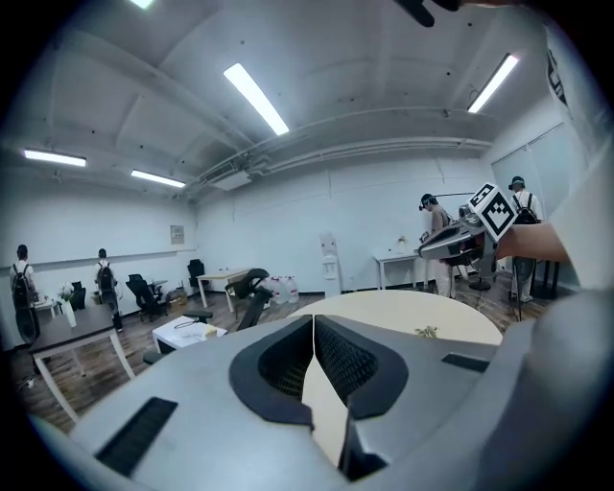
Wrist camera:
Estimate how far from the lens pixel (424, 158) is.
230.4 centimeters.
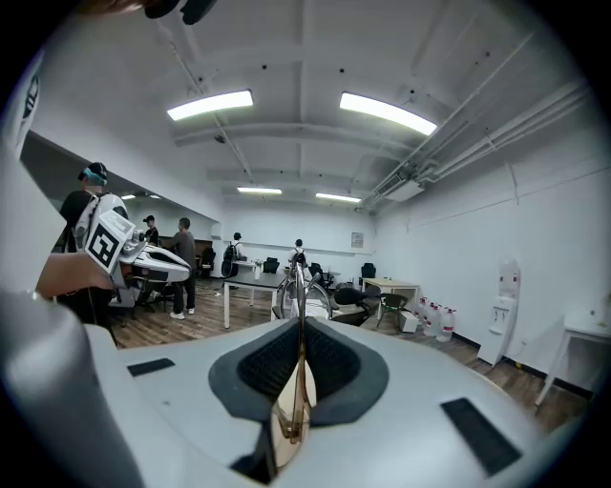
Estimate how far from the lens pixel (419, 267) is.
267.4 centimeters.
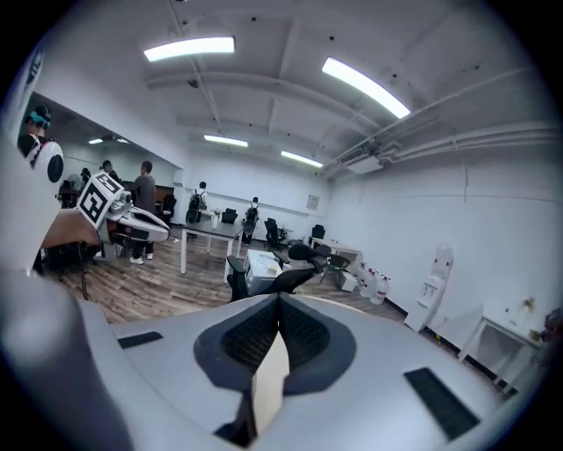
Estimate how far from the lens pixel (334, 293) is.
221.1 centimeters.
